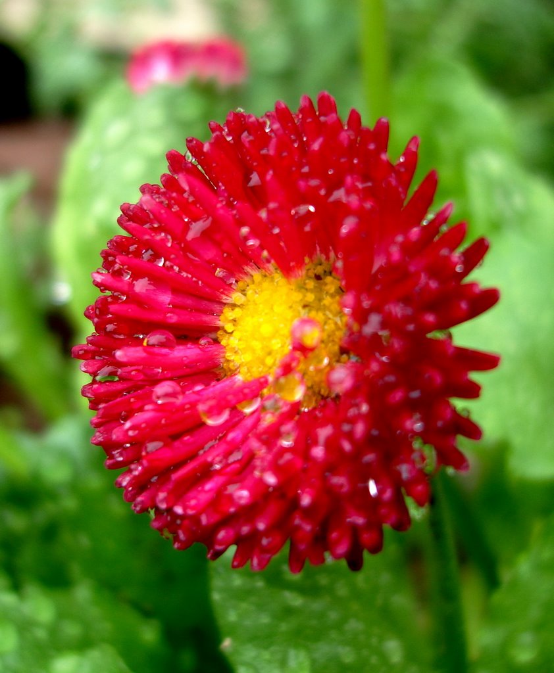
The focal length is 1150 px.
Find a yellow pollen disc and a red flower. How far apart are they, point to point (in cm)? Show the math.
Yellow pollen disc: pixel (285, 330), depth ≈ 8.9 cm
Red flower: pixel (282, 339), depth ≈ 8.9 cm
Gap in the image plane ≈ 0.1 cm
Depth gap = 8.9 − 8.9 = 0.0 cm
Total distance = √(gap in the image plane² + depth gap²) = √(0.1² + 0.0²) = 0.1 cm
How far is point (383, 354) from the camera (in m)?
0.081
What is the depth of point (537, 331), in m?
0.122
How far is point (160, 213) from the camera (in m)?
0.089
